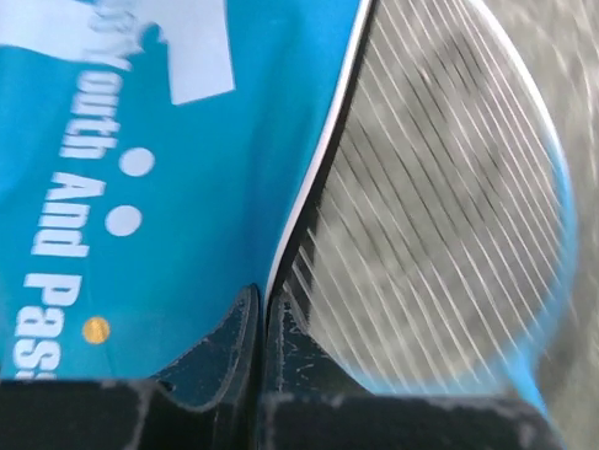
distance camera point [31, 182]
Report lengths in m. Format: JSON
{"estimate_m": 0.210}
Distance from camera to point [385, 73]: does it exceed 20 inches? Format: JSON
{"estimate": false}
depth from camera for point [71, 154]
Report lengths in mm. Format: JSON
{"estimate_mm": 217}
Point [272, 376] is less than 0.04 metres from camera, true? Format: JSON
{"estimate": false}
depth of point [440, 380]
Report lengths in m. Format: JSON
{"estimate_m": 0.288}
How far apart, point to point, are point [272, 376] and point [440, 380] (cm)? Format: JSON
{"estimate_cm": 23.4}
